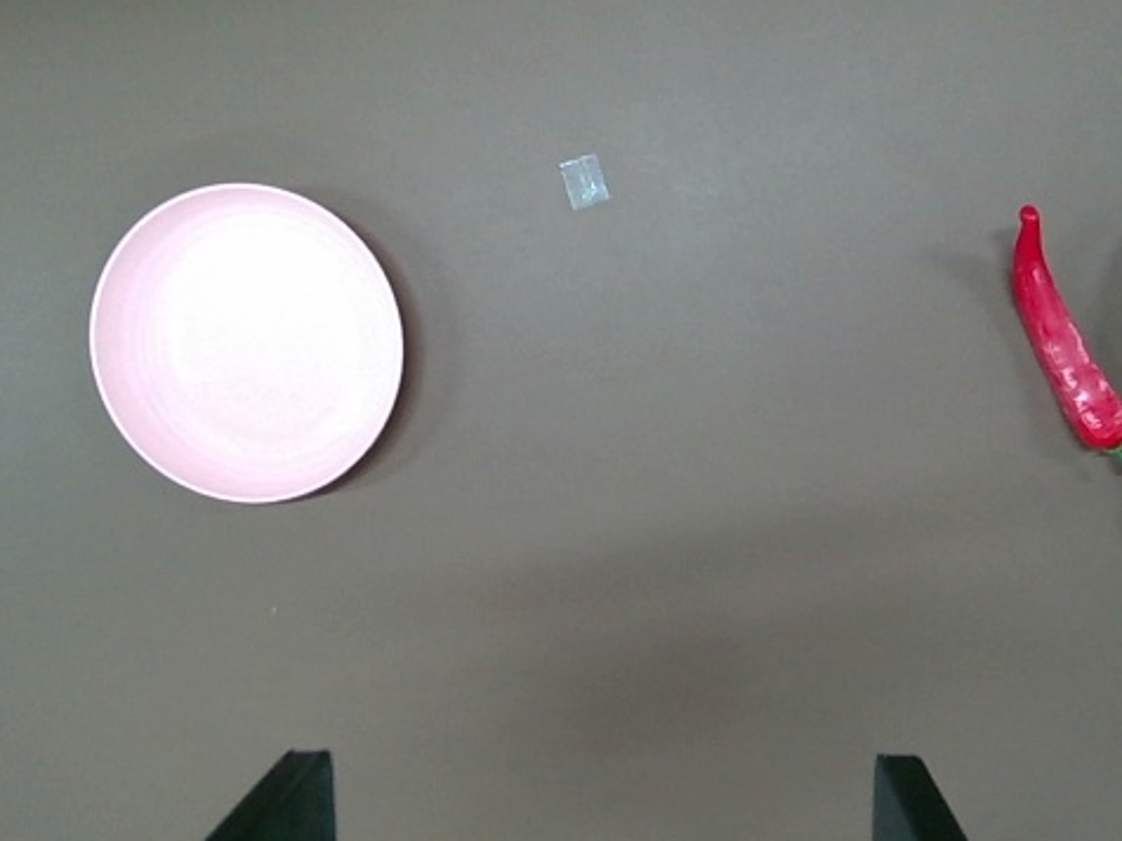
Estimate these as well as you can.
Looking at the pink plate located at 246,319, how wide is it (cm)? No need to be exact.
I'd put it at 19 centimeters.
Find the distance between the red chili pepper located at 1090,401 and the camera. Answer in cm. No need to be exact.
The depth is 55 centimeters.
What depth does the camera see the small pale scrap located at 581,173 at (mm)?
It's about 570 millimeters away.
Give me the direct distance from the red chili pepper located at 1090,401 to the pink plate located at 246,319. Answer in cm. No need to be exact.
Around 53 centimeters, point to point.
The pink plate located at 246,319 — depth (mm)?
Looks like 582 millimeters.
